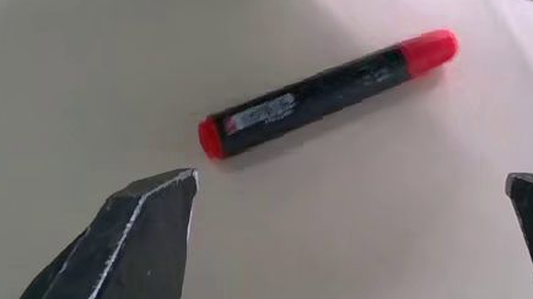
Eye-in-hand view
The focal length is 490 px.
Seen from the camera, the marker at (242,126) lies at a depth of 17 centimeters.
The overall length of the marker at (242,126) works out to 11 centimeters.
